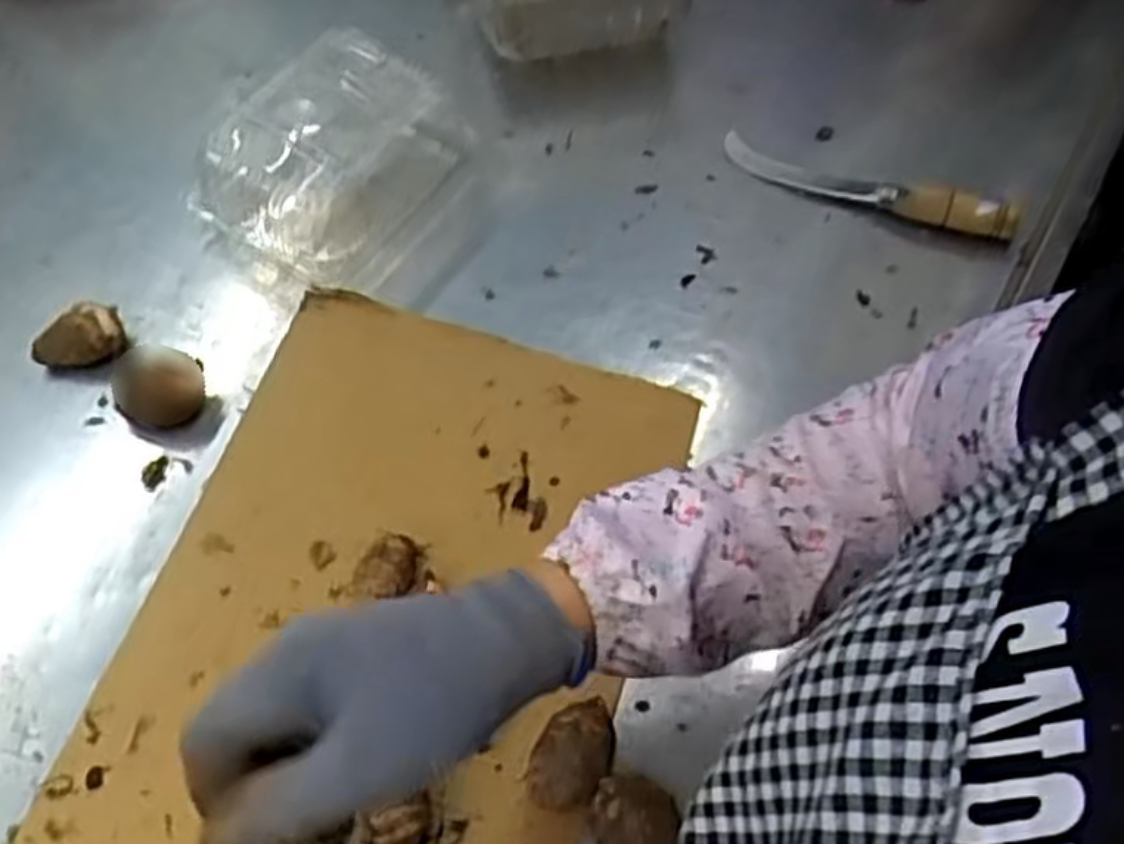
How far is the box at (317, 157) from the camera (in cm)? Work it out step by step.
Edge pixels: (420, 67), (260, 262)
Real span ≈ 17.1 cm
Span in the image = √((420 - 260)² + (262 - 67)²) = 252 px
Focal length ≈ 1060 px
Depth = focal length · real span / span in the image = 1060 · 17.1 / 252 = 71.9 cm
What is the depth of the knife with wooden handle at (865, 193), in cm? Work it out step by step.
Edge pixels: (723, 150), (1018, 226)
Real span ≈ 21.4 cm
Span in the image = √((1018 - 723)² + (226 - 150)²) = 305 px
Depth = focal length · real span / span in the image = 1060 · 21.4 / 305 = 74.4 cm
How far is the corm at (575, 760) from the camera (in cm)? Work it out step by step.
Edge pixels: (602, 698), (538, 806)
Real span ≈ 6.5 cm
Span in the image = √((602 - 538)² + (806 - 698)²) = 126 px
Depth = focal length · real span / span in the image = 1060 · 6.5 / 126 = 54.7 cm
